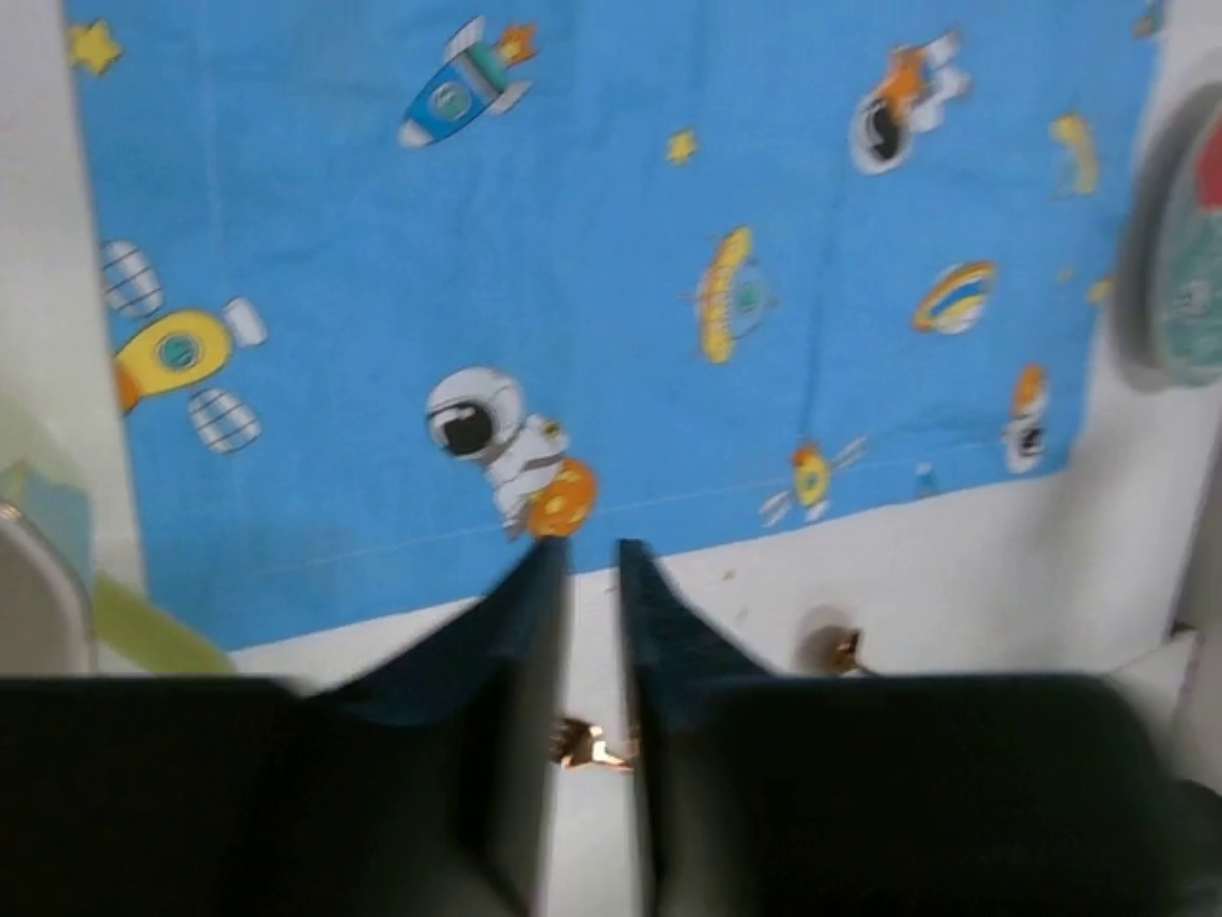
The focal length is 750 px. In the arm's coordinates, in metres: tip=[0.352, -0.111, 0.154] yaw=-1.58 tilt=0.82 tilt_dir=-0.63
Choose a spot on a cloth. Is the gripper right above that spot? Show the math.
Cloth: pixel (684, 276)
Going straight down, the gripper lands at: (394, 433)
Offset right in the picture: about 0.122 m
Offset up in the picture: about 0.053 m
Picture right, in the arm's axes = (cos(yaw), sin(yaw)) = (cos(-1.58), sin(-1.58)) = (-0.009, -1.000)
Picture up, in the arm's axes = (-sin(yaw), cos(yaw)) = (1.000, -0.009)
Move = offset right * picture right + offset up * picture up = 0.122 * (-0.009, -1.000) + 0.053 * (1.000, -0.009) = (0.052, -0.122) m
New position = tip + move = (0.352, -0.111) + (0.052, -0.122) = (0.404, -0.233) m
Distance to move = sqrt(0.052^2 + (-0.122)^2) = 0.133 m
Lined up (within 0.02 m)? 0.133 >= 0.02, so no
